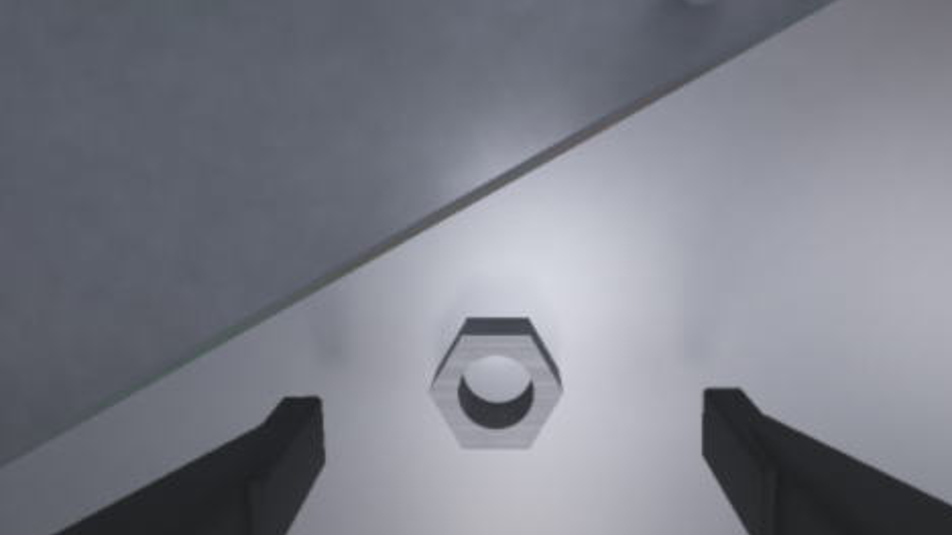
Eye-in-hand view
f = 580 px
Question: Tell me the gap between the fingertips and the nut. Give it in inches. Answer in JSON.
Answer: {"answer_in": 0.5}

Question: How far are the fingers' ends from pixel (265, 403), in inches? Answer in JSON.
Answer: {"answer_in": 2.5}

